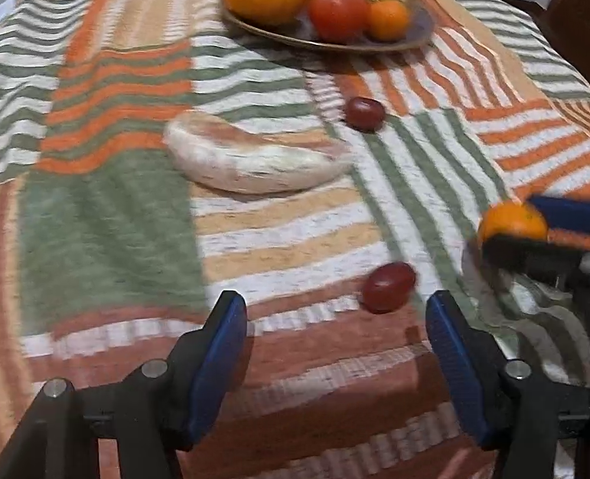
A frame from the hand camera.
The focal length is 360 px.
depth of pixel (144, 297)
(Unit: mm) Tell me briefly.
About 142 mm.
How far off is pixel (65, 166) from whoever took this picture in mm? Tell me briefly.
Looks like 191 mm.
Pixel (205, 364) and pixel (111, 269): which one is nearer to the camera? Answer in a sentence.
Pixel (205, 364) is in front.
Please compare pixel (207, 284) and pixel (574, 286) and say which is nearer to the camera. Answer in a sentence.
Pixel (574, 286) is in front.
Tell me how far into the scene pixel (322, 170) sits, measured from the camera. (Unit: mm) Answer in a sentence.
Its depth is about 181 mm.
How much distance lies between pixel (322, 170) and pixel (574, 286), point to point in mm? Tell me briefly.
Roughly 128 mm in a straight line.
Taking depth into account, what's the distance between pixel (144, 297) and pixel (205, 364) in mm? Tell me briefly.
Approximately 69 mm.
